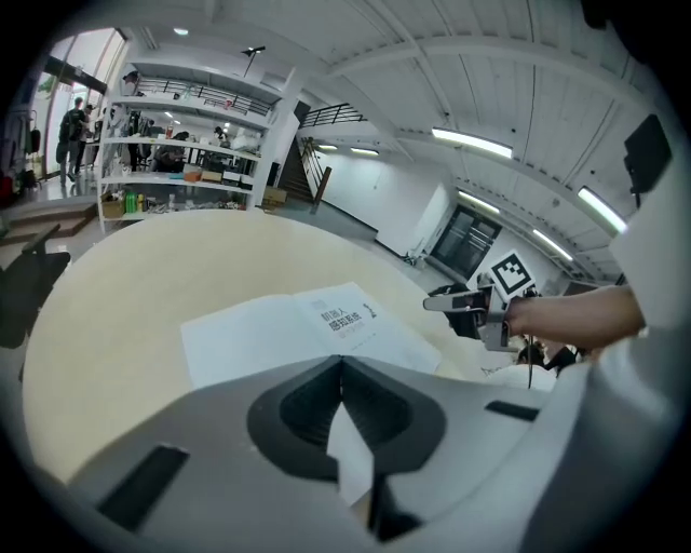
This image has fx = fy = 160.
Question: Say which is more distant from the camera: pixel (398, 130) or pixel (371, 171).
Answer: pixel (371, 171)

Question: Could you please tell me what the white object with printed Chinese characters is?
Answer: It is an open book.

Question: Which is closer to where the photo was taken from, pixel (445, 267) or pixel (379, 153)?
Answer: pixel (379, 153)

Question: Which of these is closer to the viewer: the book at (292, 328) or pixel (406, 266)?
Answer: book at (292, 328)

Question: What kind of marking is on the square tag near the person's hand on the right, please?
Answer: A black-and-white blocky marker pattern.

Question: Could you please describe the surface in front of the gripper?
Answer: It is a pale, cream-coloured tabletop with a rounded edge.

